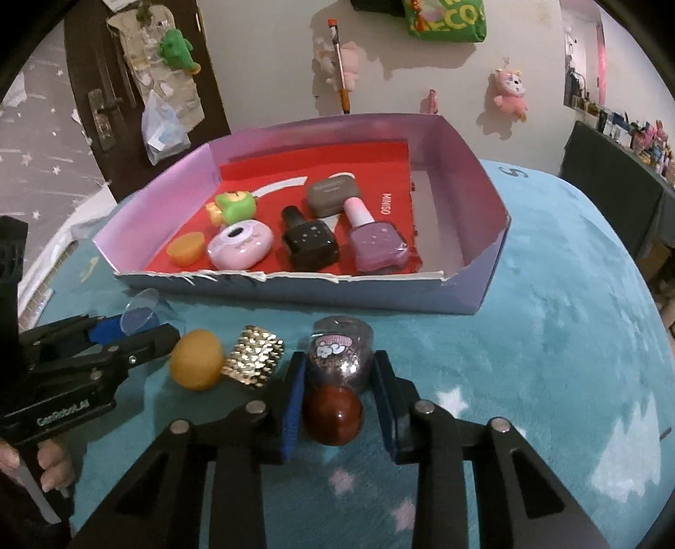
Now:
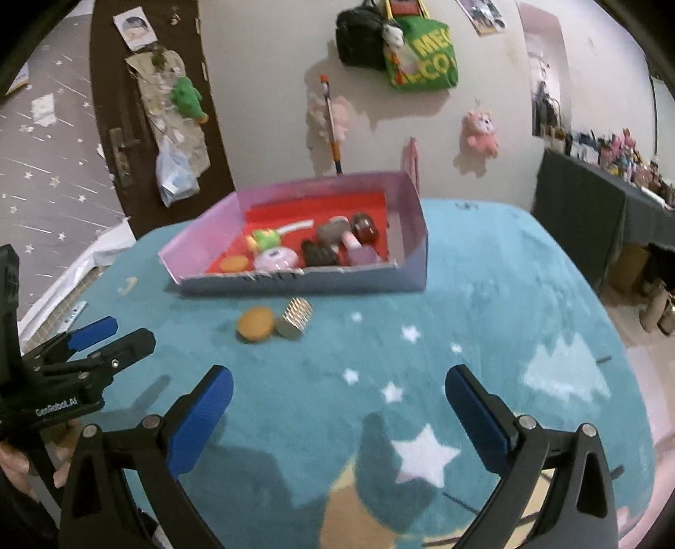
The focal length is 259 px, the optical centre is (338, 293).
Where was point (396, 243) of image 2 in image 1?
[426, 216]
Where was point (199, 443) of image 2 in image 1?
on the gripper
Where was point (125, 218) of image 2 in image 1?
[106, 184]
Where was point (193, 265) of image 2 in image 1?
[143, 247]
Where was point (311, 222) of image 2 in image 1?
[304, 180]
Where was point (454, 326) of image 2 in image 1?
[519, 388]
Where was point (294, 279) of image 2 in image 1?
[253, 285]
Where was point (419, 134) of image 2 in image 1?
[440, 87]
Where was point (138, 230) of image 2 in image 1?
[119, 194]
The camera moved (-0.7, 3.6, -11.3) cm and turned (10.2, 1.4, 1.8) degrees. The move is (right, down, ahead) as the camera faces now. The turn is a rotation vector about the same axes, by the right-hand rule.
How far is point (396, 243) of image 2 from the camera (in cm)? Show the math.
Match in image 1: (426, 216)
Lens distortion: too large to triangulate
Depth by eye ≈ 32.9 cm
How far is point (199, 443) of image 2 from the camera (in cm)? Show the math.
Match in image 1: it moves with the camera, so can't triangulate
Depth by eye ≈ 7.2 cm
